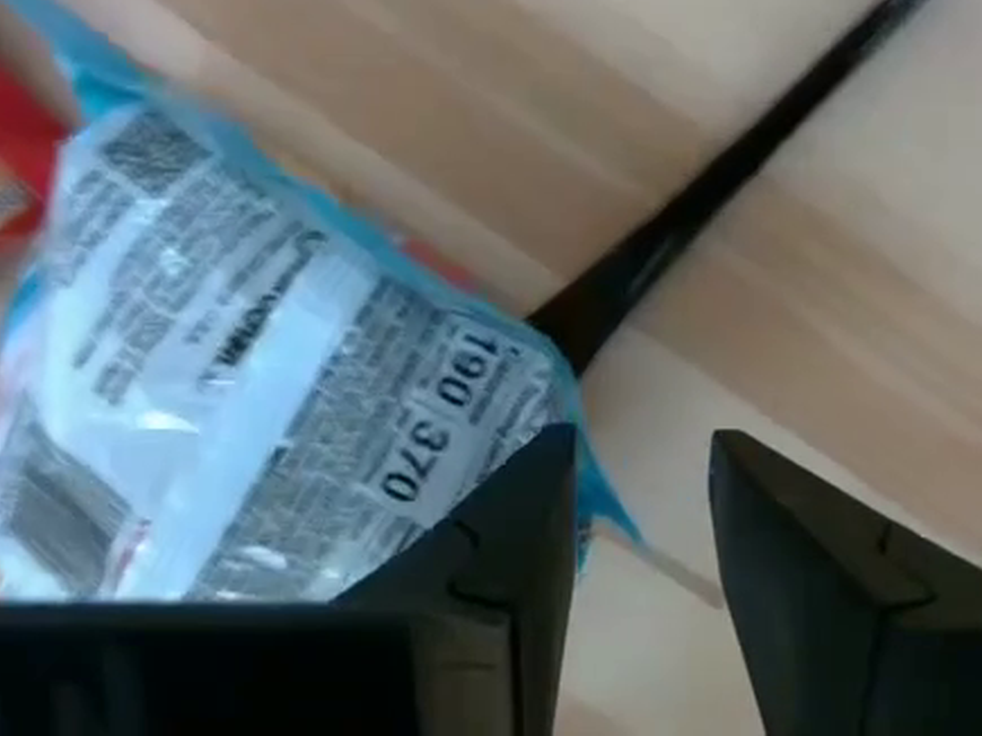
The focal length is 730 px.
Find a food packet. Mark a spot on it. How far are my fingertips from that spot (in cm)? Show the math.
Where the fingertips would meet: pixel (649, 455), depth ≈ 10.9 cm
Food packet: pixel (265, 396), depth ≈ 10.6 cm
Forward = object depth − fingertip depth = 10.6 − 10.9 = -0.3 cm
Right of the fingertips ≈ -5.6 cm
Down from the fingertips ≈ -0.9 cm
Distance = √(forward² + right² + down²) = √((-0.3)² + (-5.6)² + (-0.9)²) = 5.7 cm
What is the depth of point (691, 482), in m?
0.147
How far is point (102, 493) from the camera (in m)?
0.110
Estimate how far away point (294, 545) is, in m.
0.109
